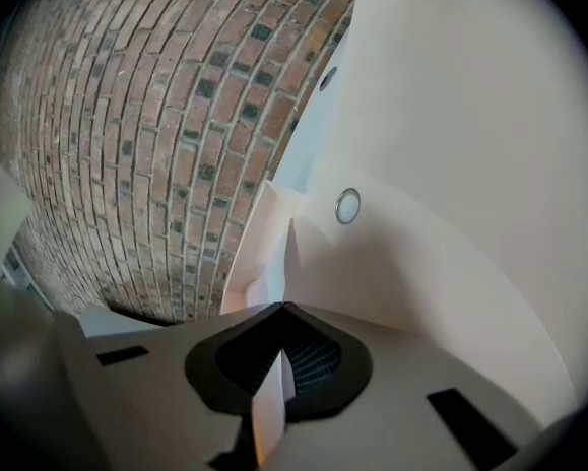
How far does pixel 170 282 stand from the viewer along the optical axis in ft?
1.665

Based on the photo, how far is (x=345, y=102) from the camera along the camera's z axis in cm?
15.3

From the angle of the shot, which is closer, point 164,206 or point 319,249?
point 319,249

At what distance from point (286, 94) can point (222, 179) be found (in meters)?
0.263

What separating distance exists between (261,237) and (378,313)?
0.156 meters

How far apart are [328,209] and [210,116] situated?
1.167 feet

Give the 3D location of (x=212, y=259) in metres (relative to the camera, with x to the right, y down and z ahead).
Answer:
(-0.284, 0.086, 0.494)

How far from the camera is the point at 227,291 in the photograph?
0.721 feet

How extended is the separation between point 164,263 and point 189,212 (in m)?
0.254

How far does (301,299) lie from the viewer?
14.7cm

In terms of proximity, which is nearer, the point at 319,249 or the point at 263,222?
the point at 319,249

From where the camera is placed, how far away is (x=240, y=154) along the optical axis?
0.337 meters

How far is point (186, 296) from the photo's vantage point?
1.880 ft

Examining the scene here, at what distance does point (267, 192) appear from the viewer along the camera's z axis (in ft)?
0.564

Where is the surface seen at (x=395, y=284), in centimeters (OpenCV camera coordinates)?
(5.4, 2.7, 7.3)

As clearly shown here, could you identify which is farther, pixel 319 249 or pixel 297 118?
pixel 297 118

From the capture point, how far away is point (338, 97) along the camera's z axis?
171 mm
